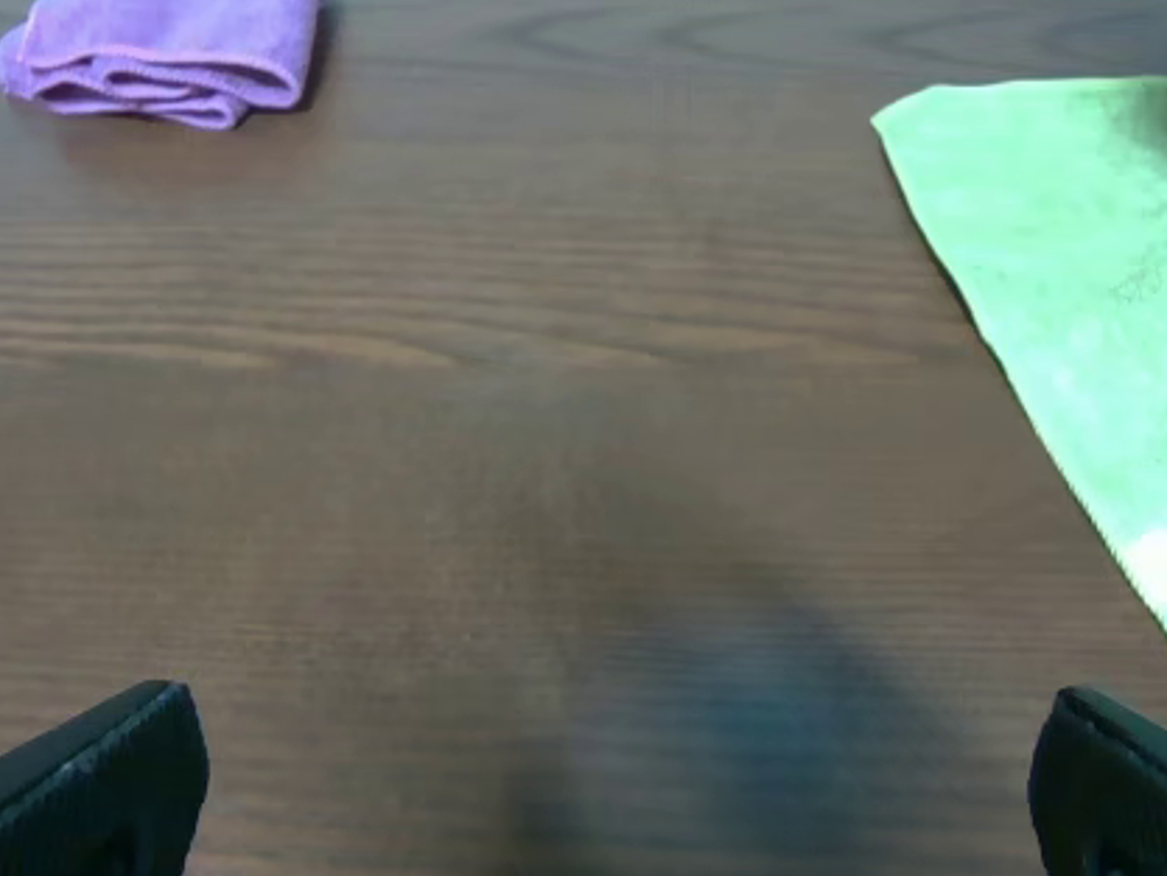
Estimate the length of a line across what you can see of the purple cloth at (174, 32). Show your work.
Actual size ~ 12.8 cm
Edge pixels: (22, 23), (310, 41)
Size in the image = sqrt((310 - 22)**2 + (41 - 23)**2) = 289 px
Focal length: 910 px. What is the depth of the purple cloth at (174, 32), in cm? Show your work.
Depth = focal length * actual size / size in the image = 910 * 12.8 / 289 = 40.3 cm
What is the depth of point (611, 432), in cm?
29.2
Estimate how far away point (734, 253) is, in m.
0.36
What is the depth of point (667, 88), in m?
0.44
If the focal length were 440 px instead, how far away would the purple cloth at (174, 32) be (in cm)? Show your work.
Depth = focal length * actual size / size in the image = 440 * 12.8 / 289 = 19.5 cm
